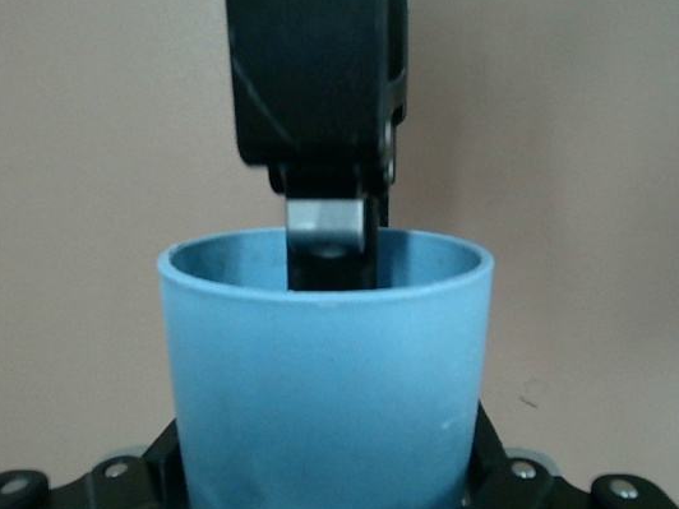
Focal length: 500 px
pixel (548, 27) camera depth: 17 inches
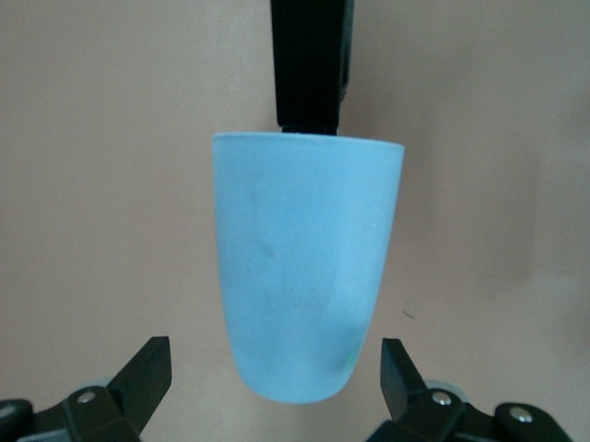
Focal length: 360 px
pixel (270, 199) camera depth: 5 inches
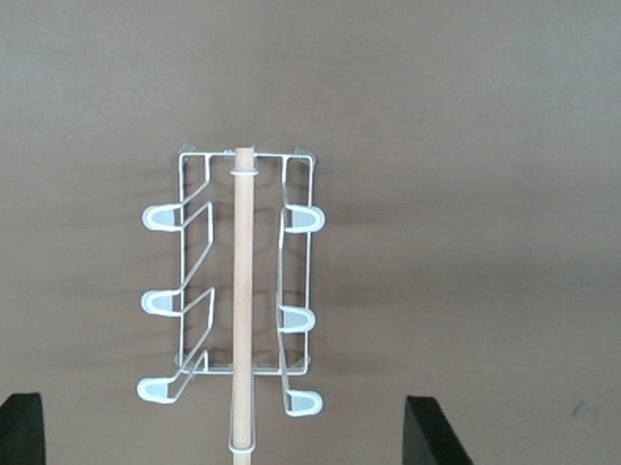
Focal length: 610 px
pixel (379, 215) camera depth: 25 inches
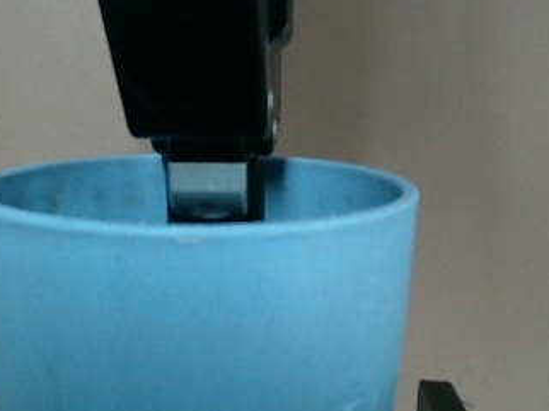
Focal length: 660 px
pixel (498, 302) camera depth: 18 inches
